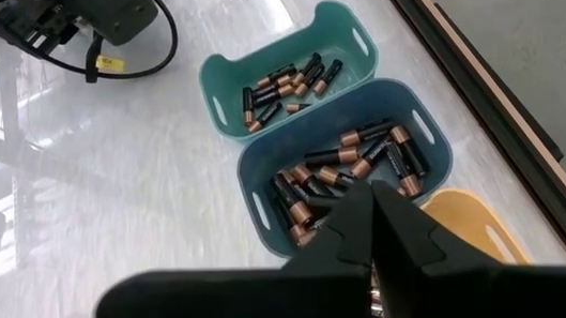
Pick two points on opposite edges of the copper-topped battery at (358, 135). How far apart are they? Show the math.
Physical size ~ 5.0 cm
Edges: (340, 142), (391, 123)
Size in pixels = sqrt((391 - 340)**2 + (142 - 123)**2) = 54 px
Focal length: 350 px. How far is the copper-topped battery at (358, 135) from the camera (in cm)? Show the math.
Depth = focal length * physical size / size in pixels = 350 * 5.0 / 54 = 32.4 cm
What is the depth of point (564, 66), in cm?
126.9
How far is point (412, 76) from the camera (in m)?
0.355
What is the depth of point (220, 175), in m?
0.344
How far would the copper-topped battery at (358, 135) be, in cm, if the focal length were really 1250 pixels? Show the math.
Depth = focal length * physical size / size in pixels = 1250 * 5.0 / 54 = 115.7 cm
